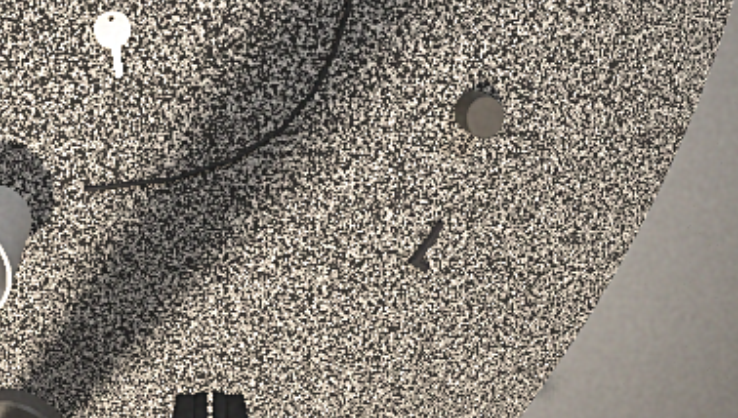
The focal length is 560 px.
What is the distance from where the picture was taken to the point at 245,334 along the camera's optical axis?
0.430 meters

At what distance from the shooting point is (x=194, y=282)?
401 mm

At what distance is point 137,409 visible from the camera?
0.432 m

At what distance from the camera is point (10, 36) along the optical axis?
0.984 feet

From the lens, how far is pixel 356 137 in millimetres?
393

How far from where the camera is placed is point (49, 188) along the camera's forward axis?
344 mm

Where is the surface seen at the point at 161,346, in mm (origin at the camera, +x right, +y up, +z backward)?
(-164, -110, -415)

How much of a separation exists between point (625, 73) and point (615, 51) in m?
0.021

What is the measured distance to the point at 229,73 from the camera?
0.352m

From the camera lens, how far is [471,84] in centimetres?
40.0

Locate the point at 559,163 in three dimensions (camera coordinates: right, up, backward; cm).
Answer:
(15.8, 3.9, -44.5)
